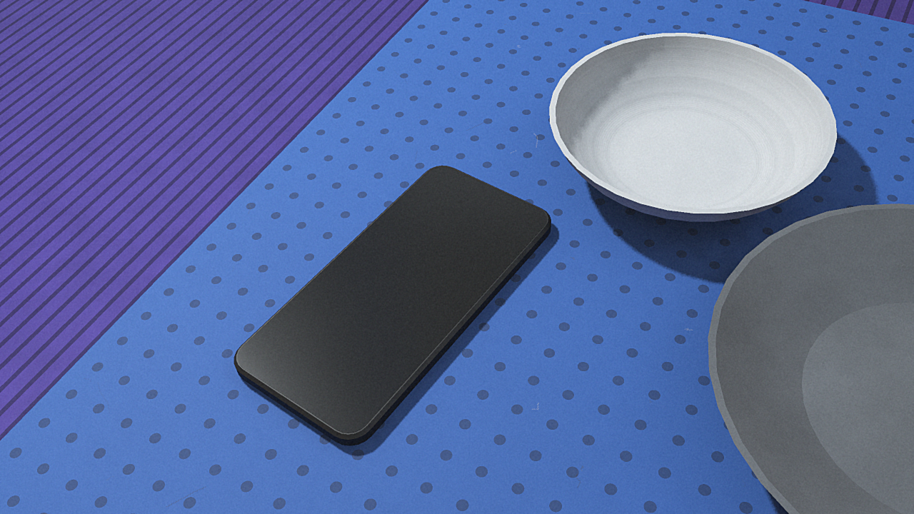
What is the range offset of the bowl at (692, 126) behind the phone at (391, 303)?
Roughly 76 millimeters

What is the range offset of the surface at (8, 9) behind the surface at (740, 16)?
Roughly 1199 millimeters

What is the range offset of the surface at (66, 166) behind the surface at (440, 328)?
Roughly 1035 millimeters

